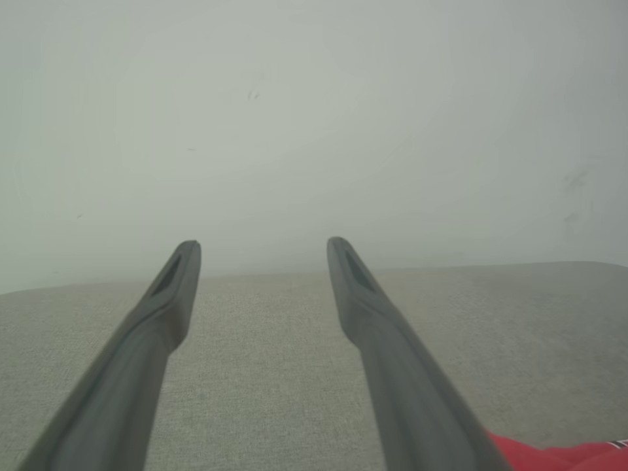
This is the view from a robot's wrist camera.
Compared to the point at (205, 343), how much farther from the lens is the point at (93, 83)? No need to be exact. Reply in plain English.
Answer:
The camera's distance to the point at (93, 83) is greater than its distance to the point at (205, 343) by 14 cm.
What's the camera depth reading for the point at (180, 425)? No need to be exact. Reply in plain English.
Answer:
The distance between the lens and the point at (180, 425) is 24 cm.
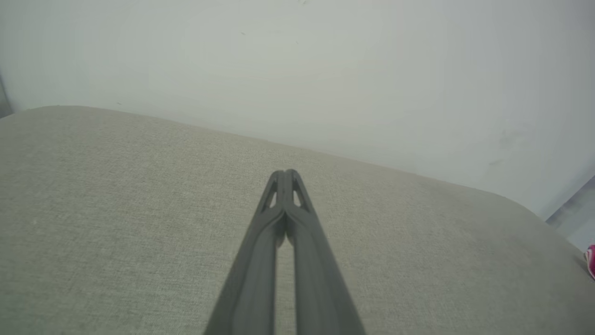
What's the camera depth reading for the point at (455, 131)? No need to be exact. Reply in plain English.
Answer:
The distance between the lens and the point at (455, 131) is 67 cm.
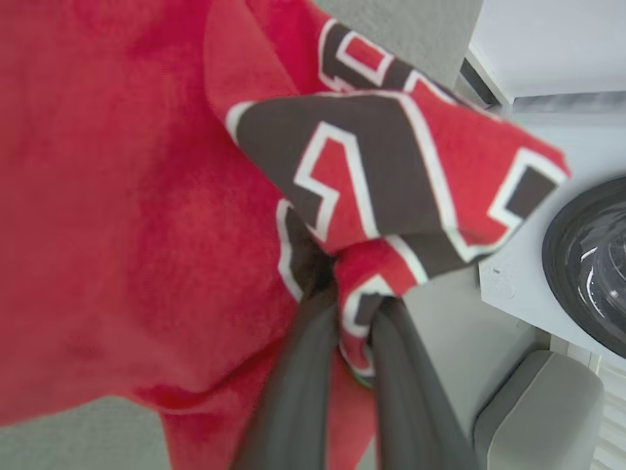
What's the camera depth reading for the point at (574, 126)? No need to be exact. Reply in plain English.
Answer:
The distance between the lens and the point at (574, 126) is 58 cm.
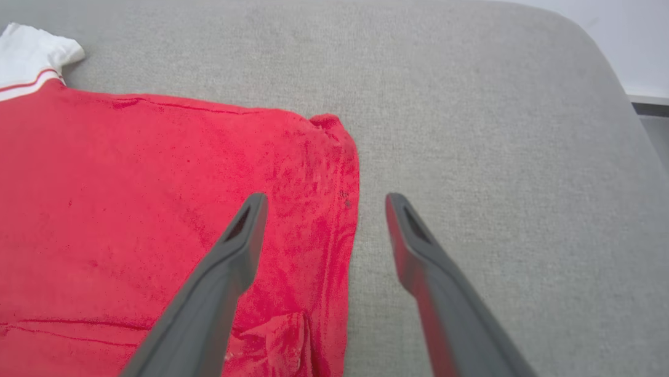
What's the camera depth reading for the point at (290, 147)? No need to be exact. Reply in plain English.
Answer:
The distance between the lens and the point at (290, 147) is 23 cm.
